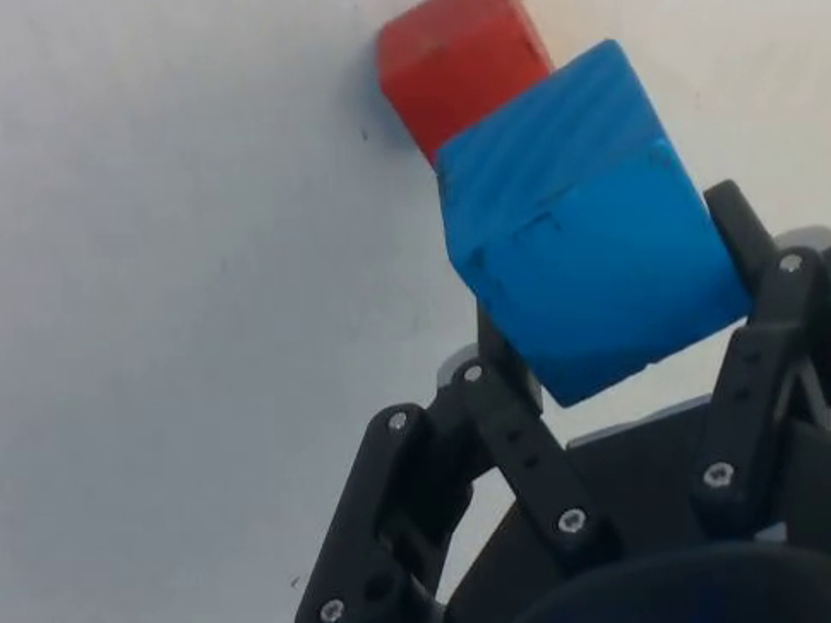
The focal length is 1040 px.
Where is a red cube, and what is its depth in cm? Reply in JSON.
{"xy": [465, 52], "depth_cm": 32.8}
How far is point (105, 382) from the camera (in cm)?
45.7
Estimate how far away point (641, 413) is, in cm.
48.6
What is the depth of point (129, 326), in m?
0.44
